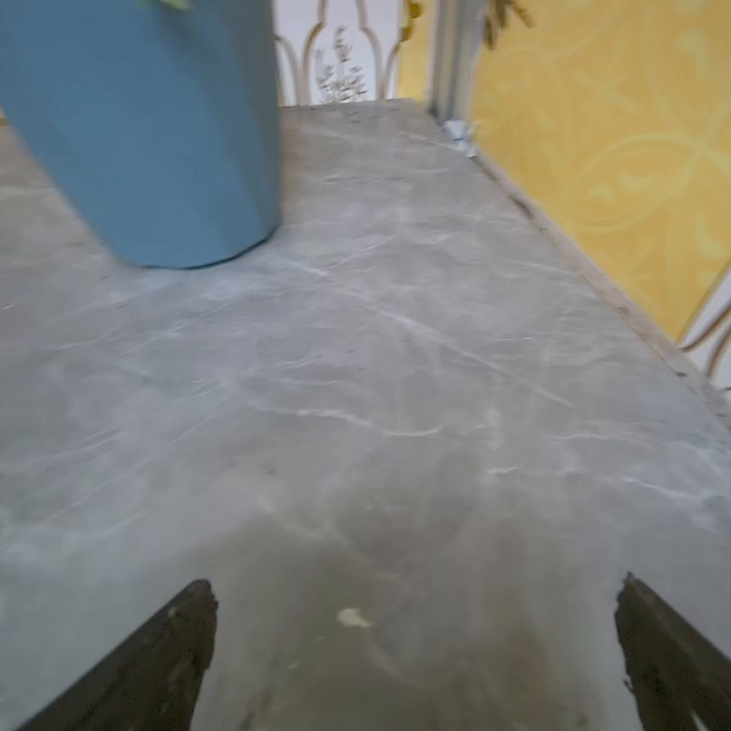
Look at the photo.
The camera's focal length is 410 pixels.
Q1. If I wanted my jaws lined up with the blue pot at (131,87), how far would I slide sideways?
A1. Left 11.2 centimeters

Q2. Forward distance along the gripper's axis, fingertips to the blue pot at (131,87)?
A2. Around 13.2 centimeters

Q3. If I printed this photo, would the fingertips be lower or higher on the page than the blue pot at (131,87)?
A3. Lower

